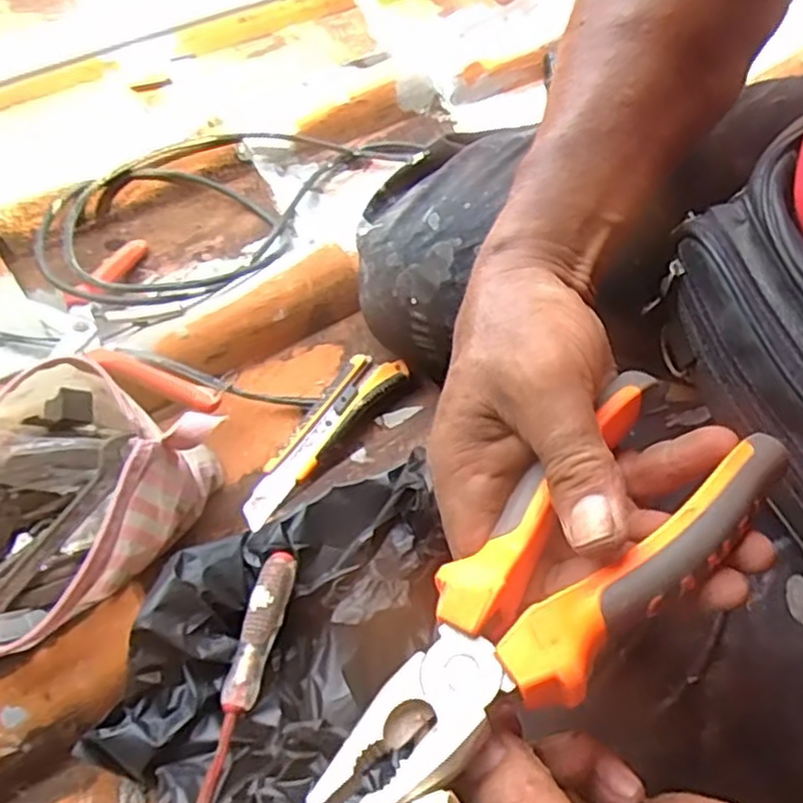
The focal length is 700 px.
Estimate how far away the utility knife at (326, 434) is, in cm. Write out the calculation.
Opposite edges: (399, 361), (244, 521)
Real size parallel to the image plane ≈ 16.1 cm
Apparent size = √((399 - 244)² + (521 - 361)²) = 223 px
Distance = focal length × real size / apparent size = 700 × 16.1 / 223 = 50.5 cm
